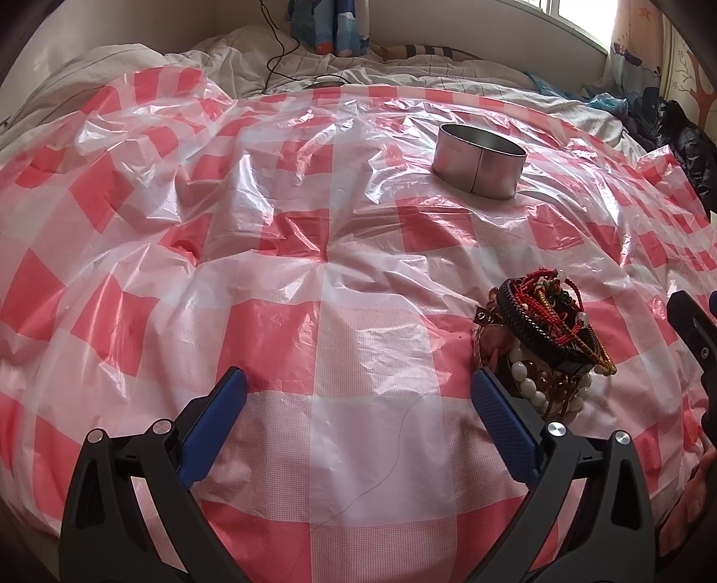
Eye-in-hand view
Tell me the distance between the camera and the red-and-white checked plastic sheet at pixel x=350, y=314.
Approximately 14.5 centimeters.
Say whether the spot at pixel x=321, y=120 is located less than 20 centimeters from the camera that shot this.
Nope.
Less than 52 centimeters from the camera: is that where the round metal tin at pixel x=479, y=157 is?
Yep.
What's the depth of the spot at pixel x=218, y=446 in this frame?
Approximately 7.8 centimeters.
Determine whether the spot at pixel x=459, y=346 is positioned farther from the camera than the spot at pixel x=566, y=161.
Nope.
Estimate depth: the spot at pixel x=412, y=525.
Approximately 7.5 centimeters.
